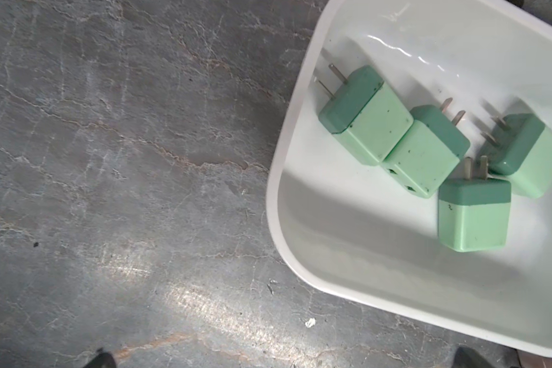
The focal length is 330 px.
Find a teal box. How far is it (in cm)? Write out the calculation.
Location: (365, 114)
Edges: (339, 88), (395, 144)
Span in pixels = √((395 − 339)² + (144 − 88)²) = 79 px
Real span ≈ 4.8 cm
Distance from the camera = focal length × real span / span in pixels = 330 × 4.8 / 79 = 20.1 cm
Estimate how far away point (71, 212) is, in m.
0.211
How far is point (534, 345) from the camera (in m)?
0.202
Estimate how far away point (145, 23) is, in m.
0.203
